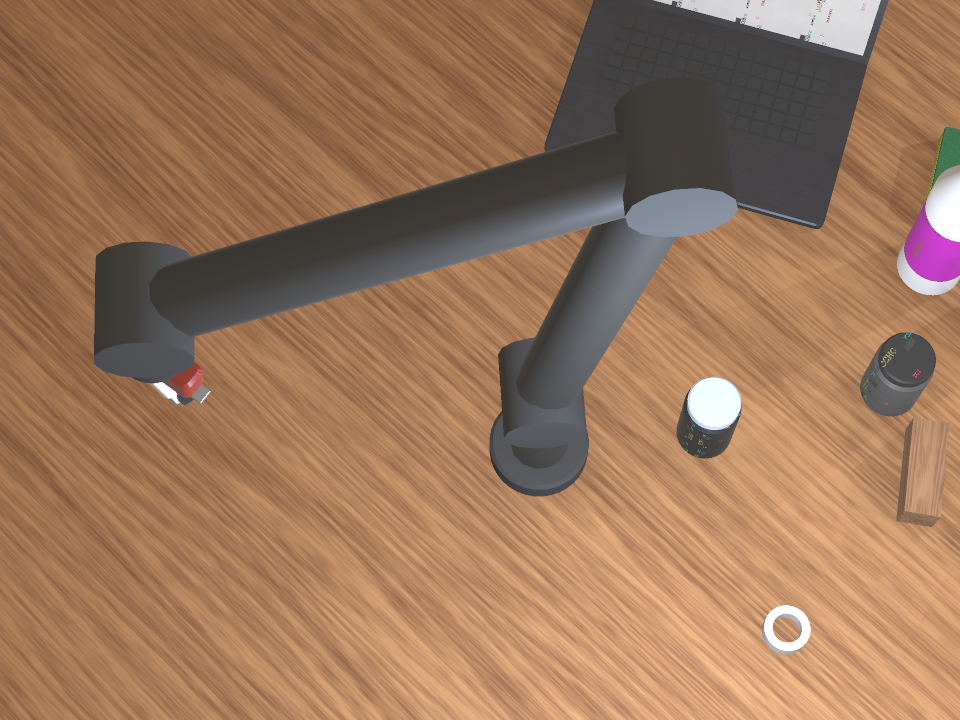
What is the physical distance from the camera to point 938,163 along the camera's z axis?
2078 mm

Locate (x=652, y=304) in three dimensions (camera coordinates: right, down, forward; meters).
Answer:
(0.202, -0.065, 2.055)

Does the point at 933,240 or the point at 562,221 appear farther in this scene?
the point at 933,240

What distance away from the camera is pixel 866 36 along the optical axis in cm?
213.0

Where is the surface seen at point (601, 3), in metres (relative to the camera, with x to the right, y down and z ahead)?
(0.151, -0.444, 2.186)

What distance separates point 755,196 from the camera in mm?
2090

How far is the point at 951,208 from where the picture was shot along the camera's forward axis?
6.147 feet

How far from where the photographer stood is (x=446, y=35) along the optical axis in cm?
218.6

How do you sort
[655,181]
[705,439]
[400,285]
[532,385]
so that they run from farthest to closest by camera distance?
[400,285]
[705,439]
[532,385]
[655,181]

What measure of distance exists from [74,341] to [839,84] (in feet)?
3.18

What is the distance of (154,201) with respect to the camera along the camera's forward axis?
6.924ft

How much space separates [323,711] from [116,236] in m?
0.62

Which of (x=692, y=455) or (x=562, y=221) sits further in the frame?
(x=692, y=455)

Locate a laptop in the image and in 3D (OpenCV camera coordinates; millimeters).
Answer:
(760, 73), at (343, -350, 2147)

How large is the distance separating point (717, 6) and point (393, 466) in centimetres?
70.0

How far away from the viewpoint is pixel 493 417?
200.9 centimetres

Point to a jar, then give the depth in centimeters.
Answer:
(709,417), 188.6 centimeters

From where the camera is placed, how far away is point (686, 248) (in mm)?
2080

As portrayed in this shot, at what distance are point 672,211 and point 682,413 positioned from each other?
25.28 inches
